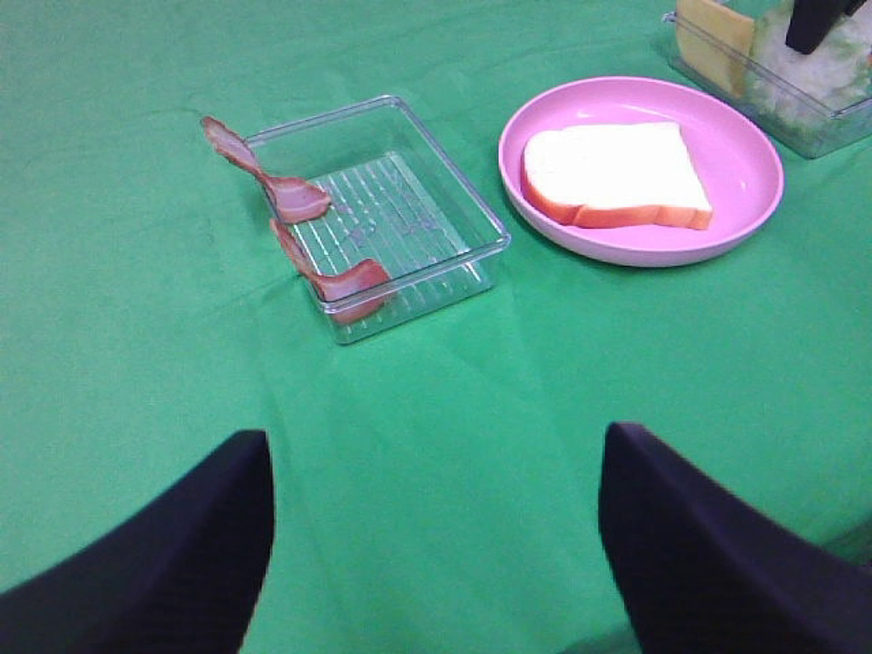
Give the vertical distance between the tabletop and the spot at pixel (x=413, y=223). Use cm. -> 0.0
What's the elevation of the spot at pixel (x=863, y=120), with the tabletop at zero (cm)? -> 2.4
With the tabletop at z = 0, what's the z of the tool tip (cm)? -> 24.5
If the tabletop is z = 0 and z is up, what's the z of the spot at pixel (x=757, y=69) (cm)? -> 4.5
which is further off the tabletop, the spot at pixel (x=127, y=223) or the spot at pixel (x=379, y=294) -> spot at pixel (x=379, y=294)
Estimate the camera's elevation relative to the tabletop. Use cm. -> 35.7
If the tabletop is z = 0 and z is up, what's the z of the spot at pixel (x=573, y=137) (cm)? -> 2.9
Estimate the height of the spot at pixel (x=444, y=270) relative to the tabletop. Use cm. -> 4.4
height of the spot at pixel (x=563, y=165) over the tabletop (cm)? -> 2.7
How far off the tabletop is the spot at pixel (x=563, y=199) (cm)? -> 2.6
